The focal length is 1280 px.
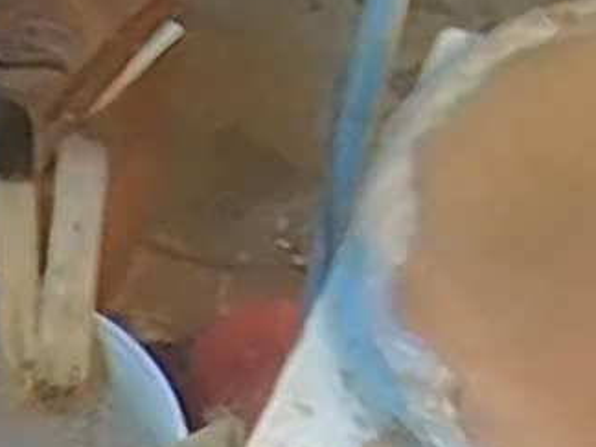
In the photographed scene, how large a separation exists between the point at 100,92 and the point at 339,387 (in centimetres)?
65.0

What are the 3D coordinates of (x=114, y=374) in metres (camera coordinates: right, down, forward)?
(-0.126, 0.104, 0.877)

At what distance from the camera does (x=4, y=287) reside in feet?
2.917

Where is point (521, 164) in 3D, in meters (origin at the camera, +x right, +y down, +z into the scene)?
(0.199, -0.052, 1.176)

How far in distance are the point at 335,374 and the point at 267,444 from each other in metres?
0.072

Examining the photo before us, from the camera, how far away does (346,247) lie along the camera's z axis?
941 mm

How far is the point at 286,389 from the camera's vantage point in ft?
2.935

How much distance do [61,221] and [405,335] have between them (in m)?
0.246

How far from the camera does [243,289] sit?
1.792m

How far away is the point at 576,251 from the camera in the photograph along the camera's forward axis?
3.733 ft

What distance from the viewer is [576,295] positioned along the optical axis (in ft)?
3.722

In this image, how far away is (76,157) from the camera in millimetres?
852

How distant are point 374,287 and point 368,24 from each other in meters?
0.451

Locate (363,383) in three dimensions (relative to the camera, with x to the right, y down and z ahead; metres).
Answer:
(0.045, 0.111, 0.891)

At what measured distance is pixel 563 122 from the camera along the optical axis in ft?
3.751

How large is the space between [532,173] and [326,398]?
0.381m

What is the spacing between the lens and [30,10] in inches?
51.13
